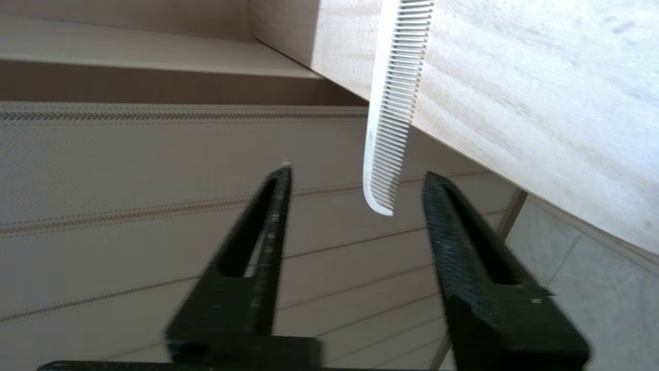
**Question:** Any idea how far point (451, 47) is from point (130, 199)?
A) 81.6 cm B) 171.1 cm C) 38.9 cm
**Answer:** C) 38.9 cm

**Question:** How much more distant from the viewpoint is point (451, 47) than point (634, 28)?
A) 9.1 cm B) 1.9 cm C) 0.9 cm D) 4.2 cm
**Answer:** D) 4.2 cm

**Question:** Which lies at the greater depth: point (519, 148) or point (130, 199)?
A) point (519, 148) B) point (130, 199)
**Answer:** B) point (130, 199)

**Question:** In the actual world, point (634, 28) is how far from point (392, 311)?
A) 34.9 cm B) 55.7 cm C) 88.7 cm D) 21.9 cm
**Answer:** C) 88.7 cm

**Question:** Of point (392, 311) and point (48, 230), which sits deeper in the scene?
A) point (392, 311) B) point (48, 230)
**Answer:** A) point (392, 311)

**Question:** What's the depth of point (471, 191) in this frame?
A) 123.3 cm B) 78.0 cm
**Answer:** B) 78.0 cm

